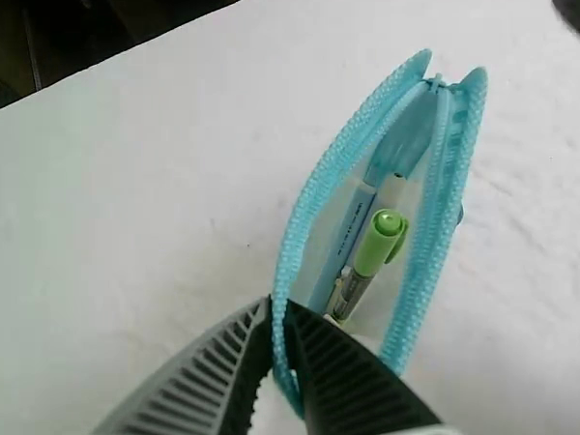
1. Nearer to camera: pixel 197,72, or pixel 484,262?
pixel 484,262
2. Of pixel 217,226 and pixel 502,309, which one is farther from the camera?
pixel 217,226
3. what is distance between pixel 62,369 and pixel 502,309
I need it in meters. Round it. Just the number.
0.29
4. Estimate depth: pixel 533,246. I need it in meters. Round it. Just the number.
0.28
